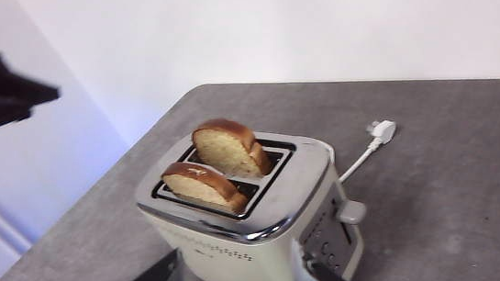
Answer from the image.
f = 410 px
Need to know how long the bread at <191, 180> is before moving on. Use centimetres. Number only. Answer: 10.4
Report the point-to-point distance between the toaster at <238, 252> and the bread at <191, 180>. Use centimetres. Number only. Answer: 9.3
